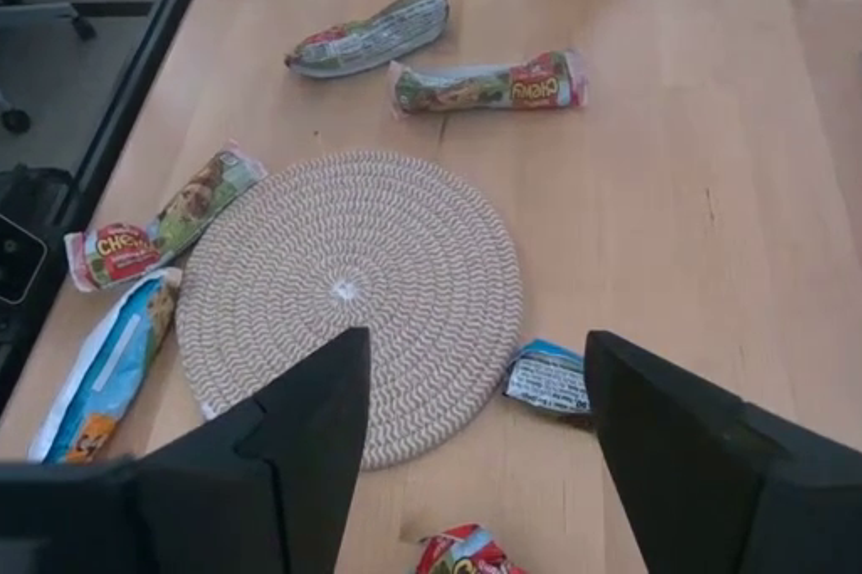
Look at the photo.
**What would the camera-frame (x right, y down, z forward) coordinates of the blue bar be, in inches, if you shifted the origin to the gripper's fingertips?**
[-7.1, 1.3, 7.2]

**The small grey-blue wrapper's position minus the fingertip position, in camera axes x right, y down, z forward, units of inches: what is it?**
[1.8, 1.3, 6.1]

